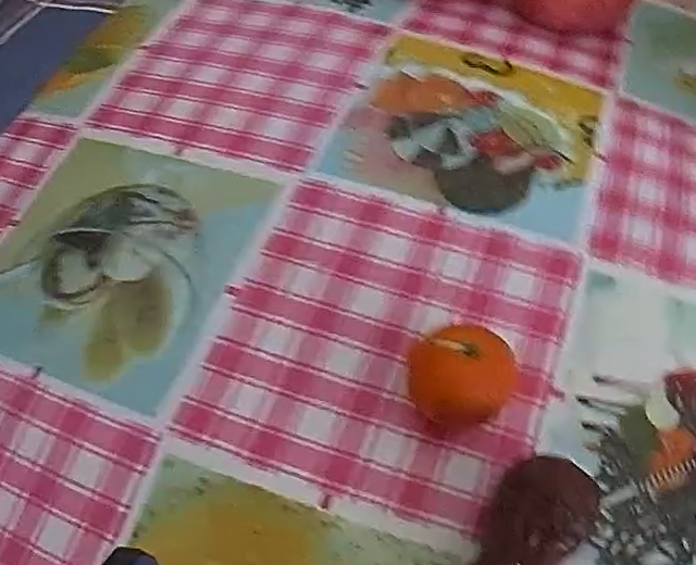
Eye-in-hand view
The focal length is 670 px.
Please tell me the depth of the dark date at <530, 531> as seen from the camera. 18.1 centimetres
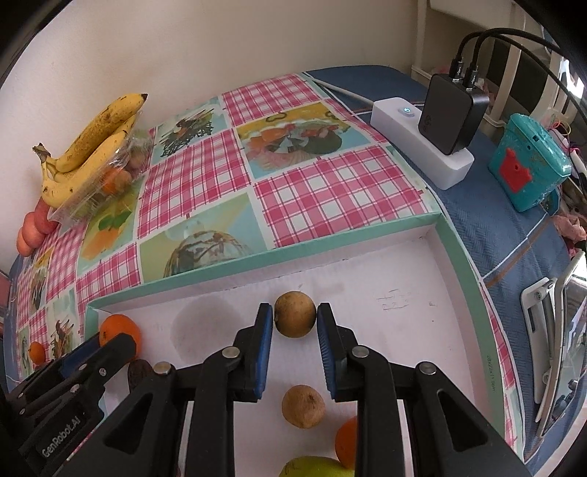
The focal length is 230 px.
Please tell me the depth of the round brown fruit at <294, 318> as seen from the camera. 11.8 centimetres
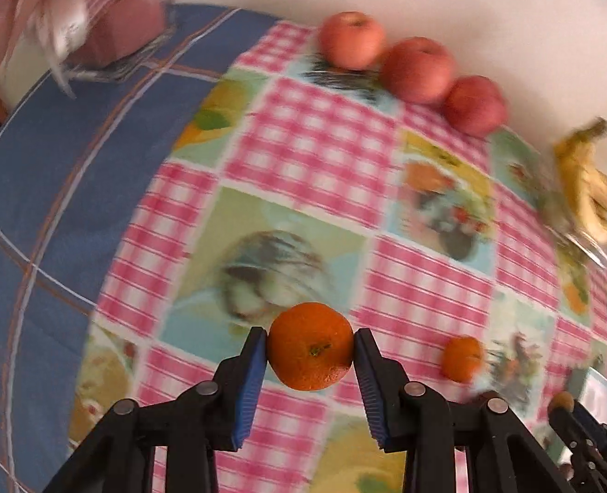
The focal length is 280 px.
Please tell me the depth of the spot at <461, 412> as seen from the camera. 6.4 centimetres
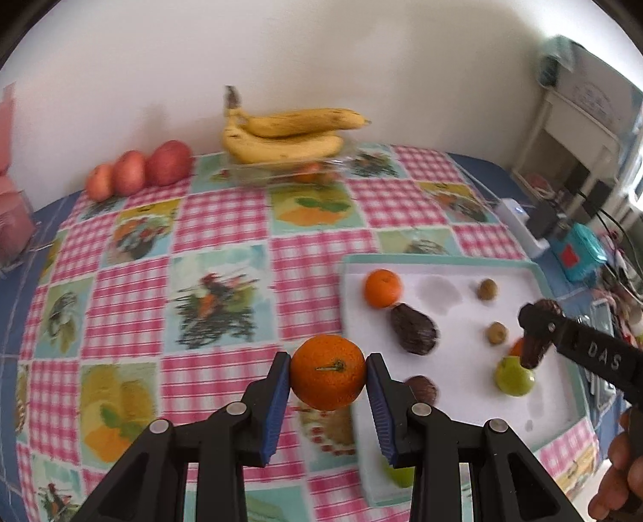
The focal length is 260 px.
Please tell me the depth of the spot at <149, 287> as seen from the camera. 25.7 centimetres
